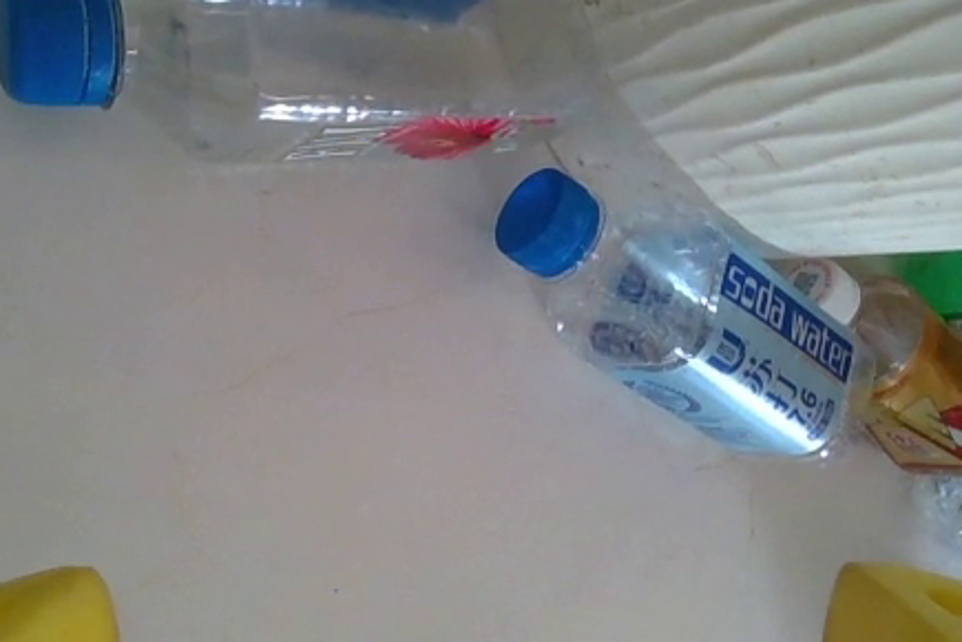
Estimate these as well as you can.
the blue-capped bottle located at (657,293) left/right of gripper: Right.
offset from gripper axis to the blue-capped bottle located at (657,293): 0.062 metres to the right; 0.050 metres down.
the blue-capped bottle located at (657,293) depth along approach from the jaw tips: 0.181 metres.
